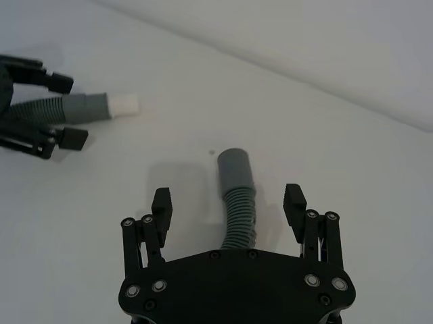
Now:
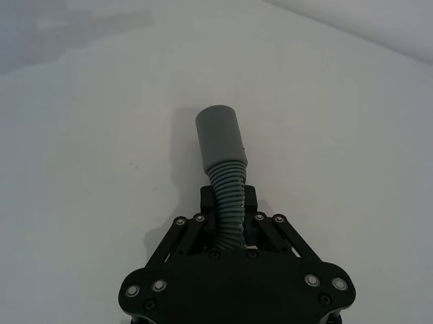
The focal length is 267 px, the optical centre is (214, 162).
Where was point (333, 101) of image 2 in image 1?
[312, 149]
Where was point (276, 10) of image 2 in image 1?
[267, 82]
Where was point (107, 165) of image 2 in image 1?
[137, 193]
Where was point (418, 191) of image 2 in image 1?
[378, 216]
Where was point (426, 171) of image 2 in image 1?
[382, 201]
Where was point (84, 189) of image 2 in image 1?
[118, 212]
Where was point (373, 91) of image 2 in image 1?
[340, 143]
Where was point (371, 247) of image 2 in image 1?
[348, 259]
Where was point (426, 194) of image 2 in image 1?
[384, 218]
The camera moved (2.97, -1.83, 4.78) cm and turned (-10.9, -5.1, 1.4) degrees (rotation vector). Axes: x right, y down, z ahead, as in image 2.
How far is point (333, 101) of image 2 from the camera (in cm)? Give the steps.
Match in image 1: (312, 149)
Lens distortion: small
With the camera's turn undone = (312, 149) rotated by (10.9, 5.1, -1.4) degrees = (342, 93)
Shift in x = 342 − 333 = 9 px, too small to triangulate
Estimated depth ≈ 19.3 cm
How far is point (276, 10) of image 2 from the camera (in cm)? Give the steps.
Match in image 1: (267, 82)
Lens distortion: small
With the camera's turn undone = (267, 82) rotated by (10.9, 5.1, -1.4) degrees = (295, 18)
Shift in x = 295 − 276 = 19 px
Pixels from centre = 295 − 214 = 81 px
Depth = (focal length × move right − pixels from centre × move ahead) / shift = (267 × 2.97 − 81 × 4.78) / 19 = (792.99 − 387.18) / 19 = 405.81 / 19 = 21.4 cm
